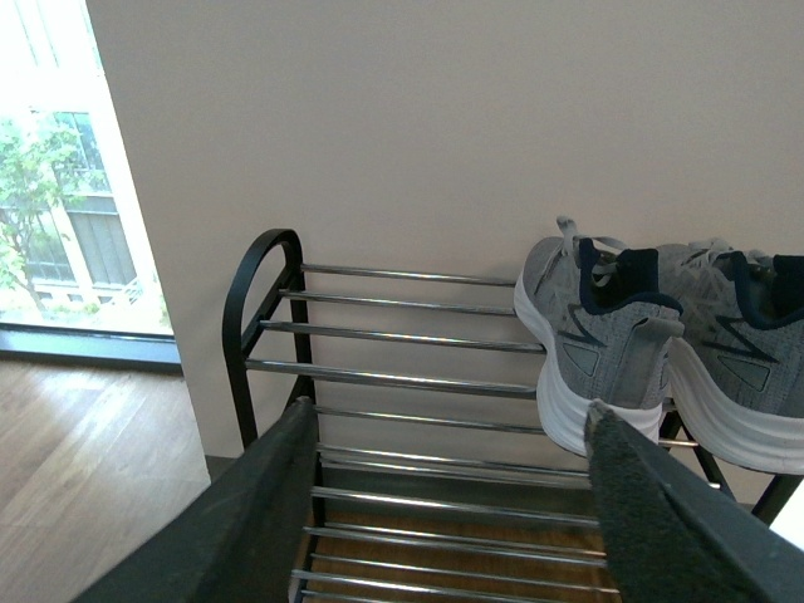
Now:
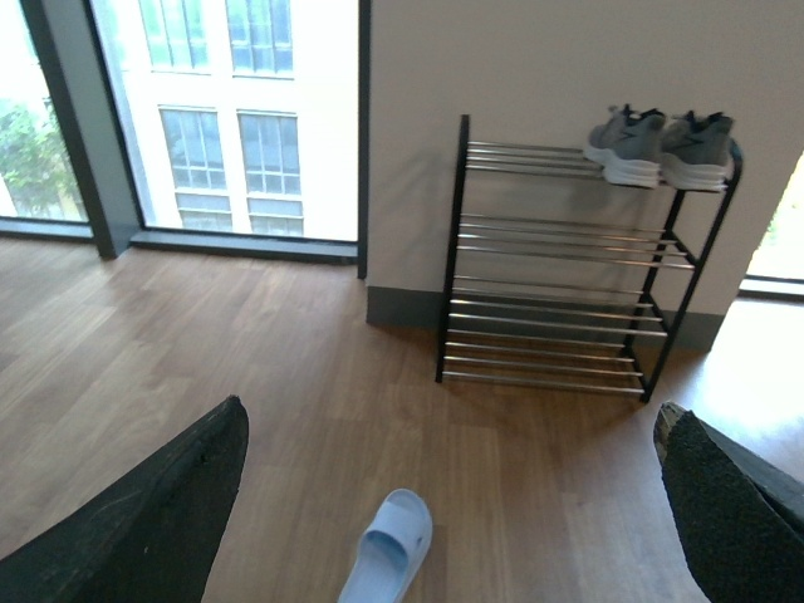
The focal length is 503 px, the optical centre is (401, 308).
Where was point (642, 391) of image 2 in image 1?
hidden
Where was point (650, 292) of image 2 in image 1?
hidden
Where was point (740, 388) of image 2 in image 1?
hidden
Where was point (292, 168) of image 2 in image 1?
hidden
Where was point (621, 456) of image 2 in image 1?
hidden
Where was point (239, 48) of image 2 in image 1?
hidden
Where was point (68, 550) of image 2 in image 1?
on the gripper
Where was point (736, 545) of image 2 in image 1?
on the gripper
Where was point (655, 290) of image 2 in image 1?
hidden
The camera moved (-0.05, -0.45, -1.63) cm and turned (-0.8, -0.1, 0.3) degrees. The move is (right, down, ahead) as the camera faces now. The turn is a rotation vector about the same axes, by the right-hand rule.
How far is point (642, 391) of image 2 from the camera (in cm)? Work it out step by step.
Match in image 1: hidden, so can't triangulate
Depth by eye ≈ 97.8 cm
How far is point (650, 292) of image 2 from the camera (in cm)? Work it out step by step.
Match in image 1: hidden, so can't triangulate
Depth by eye ≈ 112.9 cm
